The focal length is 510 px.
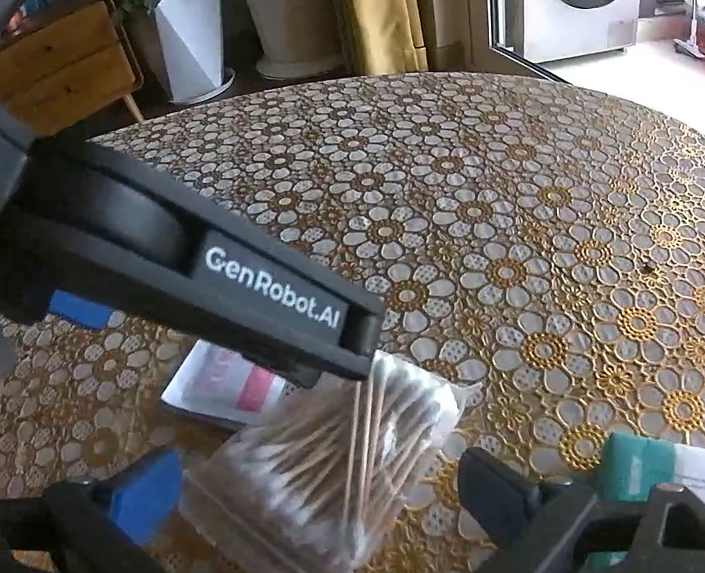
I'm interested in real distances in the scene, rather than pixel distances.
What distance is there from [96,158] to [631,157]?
304mm

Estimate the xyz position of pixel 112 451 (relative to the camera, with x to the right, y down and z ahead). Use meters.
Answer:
(-0.102, 0.069, 0.195)

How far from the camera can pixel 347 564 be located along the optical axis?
14.2 cm

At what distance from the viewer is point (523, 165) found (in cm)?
28.9

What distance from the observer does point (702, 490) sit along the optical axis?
0.424 ft

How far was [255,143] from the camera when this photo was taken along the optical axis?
0.342 meters

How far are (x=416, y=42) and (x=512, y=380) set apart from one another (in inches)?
53.84

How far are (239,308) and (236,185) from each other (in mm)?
228

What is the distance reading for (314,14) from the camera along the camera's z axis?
1366 millimetres

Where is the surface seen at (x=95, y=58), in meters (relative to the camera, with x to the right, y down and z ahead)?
(-0.716, -0.670, 1.241)

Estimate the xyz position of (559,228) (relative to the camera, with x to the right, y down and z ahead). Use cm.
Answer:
(10.6, -3.1, 25.0)

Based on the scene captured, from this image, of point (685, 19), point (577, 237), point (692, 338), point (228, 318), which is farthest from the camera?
point (685, 19)

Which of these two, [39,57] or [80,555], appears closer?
[80,555]

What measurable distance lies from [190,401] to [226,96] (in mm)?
1514

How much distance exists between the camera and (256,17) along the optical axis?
1436 millimetres

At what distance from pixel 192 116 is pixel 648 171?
33.9 centimetres

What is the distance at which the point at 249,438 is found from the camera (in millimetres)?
171

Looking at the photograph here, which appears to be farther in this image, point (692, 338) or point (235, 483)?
point (692, 338)

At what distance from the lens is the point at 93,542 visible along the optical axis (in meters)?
0.063

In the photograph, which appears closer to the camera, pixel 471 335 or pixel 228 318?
pixel 228 318

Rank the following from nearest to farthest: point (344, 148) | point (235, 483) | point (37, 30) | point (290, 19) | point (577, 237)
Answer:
point (235, 483)
point (577, 237)
point (344, 148)
point (37, 30)
point (290, 19)

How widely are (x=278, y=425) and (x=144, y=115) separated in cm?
158.5

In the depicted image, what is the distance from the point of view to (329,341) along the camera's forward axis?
114 mm
